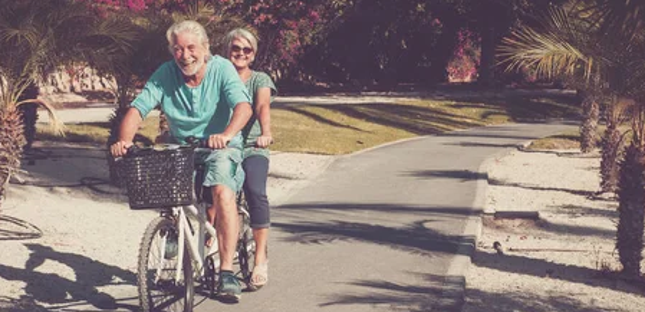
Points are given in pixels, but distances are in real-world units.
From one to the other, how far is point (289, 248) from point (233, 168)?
363 cm

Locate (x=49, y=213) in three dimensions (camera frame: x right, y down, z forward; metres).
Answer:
(-3.44, 0.73, 10.68)

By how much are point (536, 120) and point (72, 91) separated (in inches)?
748

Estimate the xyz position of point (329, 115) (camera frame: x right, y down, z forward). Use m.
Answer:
(0.23, -1.30, 27.23)

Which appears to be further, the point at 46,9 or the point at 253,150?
the point at 46,9

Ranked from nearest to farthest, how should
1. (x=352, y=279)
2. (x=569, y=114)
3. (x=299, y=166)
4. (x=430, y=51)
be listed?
(x=352, y=279) < (x=299, y=166) < (x=569, y=114) < (x=430, y=51)

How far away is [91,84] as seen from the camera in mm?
34203

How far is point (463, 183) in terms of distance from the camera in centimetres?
1525

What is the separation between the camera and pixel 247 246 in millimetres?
6648

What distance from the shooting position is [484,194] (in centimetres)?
1385

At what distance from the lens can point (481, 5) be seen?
130 feet

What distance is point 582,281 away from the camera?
8.29m

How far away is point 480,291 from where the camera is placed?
7569mm

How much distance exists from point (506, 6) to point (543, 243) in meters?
29.5

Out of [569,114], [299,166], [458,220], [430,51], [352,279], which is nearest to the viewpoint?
[352,279]

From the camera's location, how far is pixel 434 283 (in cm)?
764

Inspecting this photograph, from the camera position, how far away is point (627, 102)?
971cm

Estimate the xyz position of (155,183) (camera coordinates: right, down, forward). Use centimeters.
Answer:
(-99, 16, 504)

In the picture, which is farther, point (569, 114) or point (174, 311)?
point (569, 114)

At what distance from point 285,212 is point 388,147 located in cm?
1032

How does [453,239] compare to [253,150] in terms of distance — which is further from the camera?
[453,239]

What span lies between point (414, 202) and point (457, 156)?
24.3ft

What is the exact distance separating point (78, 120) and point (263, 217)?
17.9 meters
